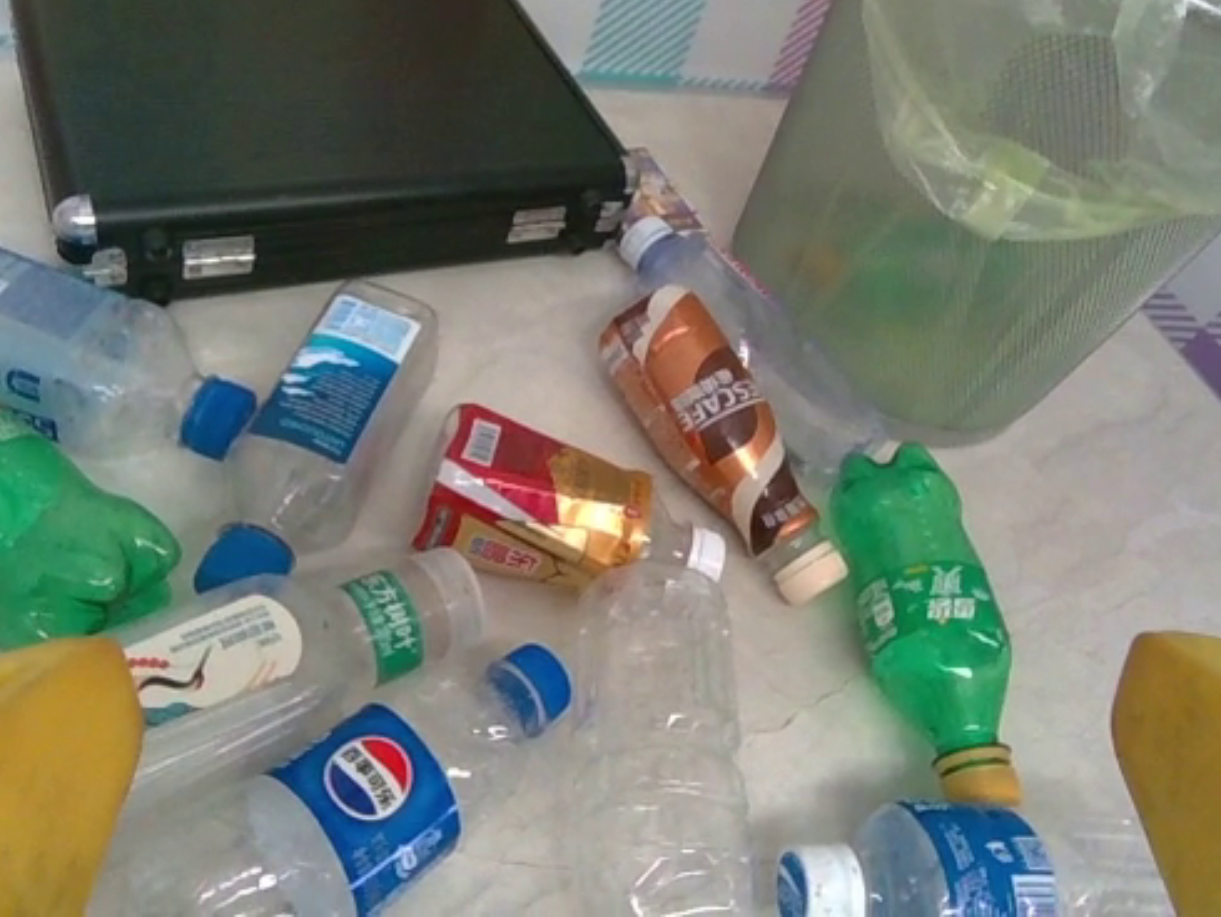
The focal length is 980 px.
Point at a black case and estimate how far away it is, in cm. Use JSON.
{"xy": [245, 133], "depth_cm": 47.8}
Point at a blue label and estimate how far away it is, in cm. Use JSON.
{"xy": [372, 781], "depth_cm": 29.9}
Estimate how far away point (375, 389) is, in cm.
40.9
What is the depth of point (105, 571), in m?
0.323
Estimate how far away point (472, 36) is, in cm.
60.0
